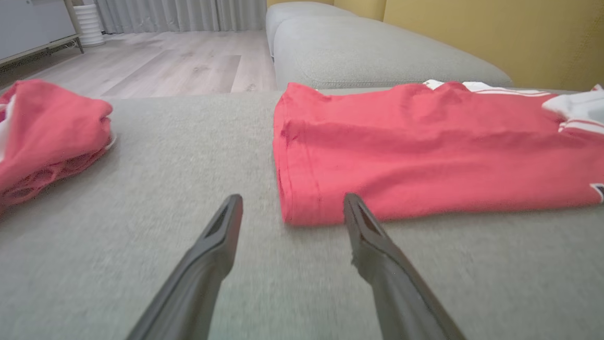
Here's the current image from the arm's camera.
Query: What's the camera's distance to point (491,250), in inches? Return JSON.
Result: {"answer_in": 6}
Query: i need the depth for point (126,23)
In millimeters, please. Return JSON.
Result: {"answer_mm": 2978}
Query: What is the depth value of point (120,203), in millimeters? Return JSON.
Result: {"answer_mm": 180}
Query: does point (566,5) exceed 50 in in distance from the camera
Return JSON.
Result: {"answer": false}
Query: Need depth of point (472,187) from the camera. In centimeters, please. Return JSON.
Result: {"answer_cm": 19}
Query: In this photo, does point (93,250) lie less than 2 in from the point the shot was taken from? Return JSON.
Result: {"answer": false}
